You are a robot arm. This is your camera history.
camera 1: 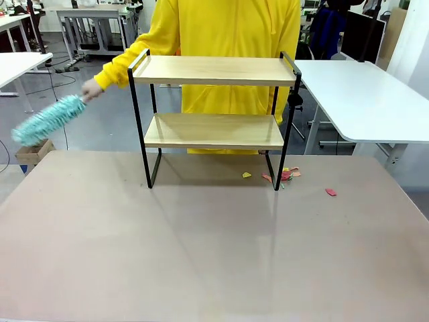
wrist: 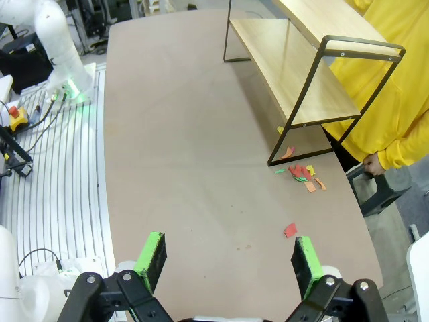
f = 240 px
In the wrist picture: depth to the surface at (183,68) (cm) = 74.2
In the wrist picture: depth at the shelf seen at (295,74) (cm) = 46.0
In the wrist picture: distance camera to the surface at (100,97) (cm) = 91.5
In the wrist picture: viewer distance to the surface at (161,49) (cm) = 80.9
